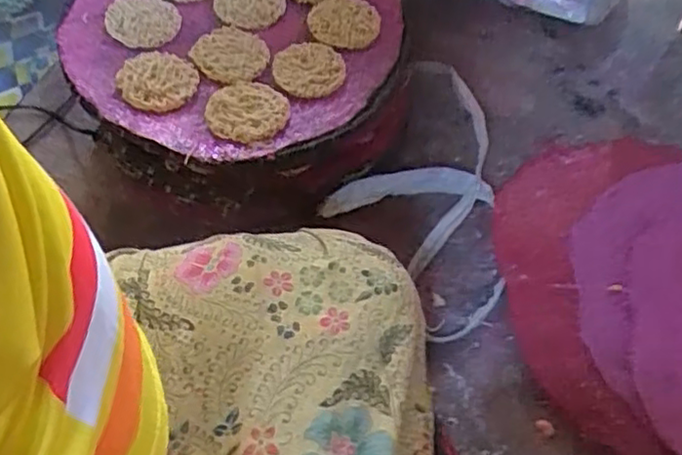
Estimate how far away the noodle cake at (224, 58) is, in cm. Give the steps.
Endpoints: (187, 55), (270, 55)
Actual size ≈ 8.4 cm
Size in pixels = 270 − 187 = 83 px
Focal length ≈ 670 px
Distance = focal length × actual size ÷ size in pixels = 670 × 8.4 ÷ 83 = 67.8 cm
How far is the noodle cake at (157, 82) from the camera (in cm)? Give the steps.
Endpoints: (114, 81), (200, 81)
Actual size ≈ 8.3 cm
Size in pixels = 200 − 114 = 86 px
Distance = focal length × actual size ÷ size in pixels = 670 × 8.3 ÷ 86 = 64.7 cm
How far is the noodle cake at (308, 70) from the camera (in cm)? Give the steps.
Endpoints: (271, 70), (346, 70)
Actual size ≈ 7.5 cm
Size in pixels = 346 − 271 = 75 px
Distance = focal length × actual size ÷ size in pixels = 670 × 7.5 ÷ 75 = 67.0 cm
